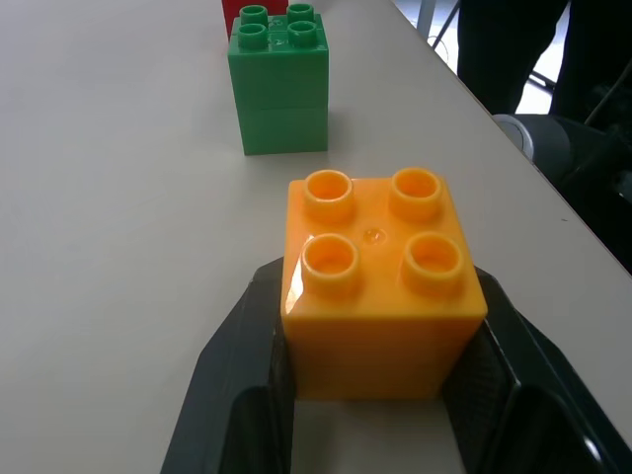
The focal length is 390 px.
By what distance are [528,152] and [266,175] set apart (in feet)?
0.826

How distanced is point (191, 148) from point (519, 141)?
0.890 feet

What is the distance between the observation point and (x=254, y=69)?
4.82 inches

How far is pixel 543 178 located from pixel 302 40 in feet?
0.307

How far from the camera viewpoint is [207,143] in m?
0.154

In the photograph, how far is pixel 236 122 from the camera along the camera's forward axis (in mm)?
163

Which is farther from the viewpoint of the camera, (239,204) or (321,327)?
(239,204)

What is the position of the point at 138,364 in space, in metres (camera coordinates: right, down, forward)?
(-0.042, 0.030, 0.091)

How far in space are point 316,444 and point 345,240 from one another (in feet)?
0.136

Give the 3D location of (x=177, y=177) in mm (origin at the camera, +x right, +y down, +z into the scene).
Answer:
(-50, -22, 141)

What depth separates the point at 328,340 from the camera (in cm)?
6.8

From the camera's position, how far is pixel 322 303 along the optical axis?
64 mm

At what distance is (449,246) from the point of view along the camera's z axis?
6.6 centimetres

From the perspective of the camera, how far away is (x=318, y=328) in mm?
65

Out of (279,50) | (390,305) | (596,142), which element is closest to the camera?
(390,305)

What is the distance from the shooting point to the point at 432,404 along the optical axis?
0.079 metres

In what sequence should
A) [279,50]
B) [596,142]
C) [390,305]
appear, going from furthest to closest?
[596,142] > [279,50] > [390,305]

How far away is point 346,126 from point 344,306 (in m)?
0.111

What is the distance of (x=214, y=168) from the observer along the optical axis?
0.144 metres

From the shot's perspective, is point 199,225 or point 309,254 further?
point 199,225

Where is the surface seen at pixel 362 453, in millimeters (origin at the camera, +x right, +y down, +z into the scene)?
(9, 42, 75)
